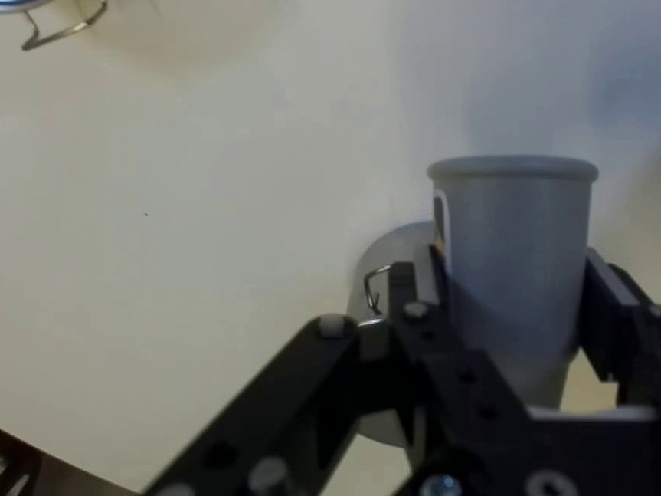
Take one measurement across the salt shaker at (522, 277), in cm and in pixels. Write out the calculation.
Physical size ~ 3.7 cm
Edges: (446, 267), (581, 285)
Size in the image = sqrt((581 - 446)**2 + (285 - 267)**2) = 136 px
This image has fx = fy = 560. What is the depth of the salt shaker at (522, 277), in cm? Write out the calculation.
Distance from the camera = focal length * physical size / size in the image = 560 * 3.7 / 136 = 15.2 cm
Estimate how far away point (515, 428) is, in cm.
8.5
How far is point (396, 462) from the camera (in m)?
0.418
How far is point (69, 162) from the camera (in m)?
0.272
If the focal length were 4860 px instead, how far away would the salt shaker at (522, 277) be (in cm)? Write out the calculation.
Distance from the camera = focal length * physical size / size in the image = 4860 * 3.7 / 136 = 132.2 cm
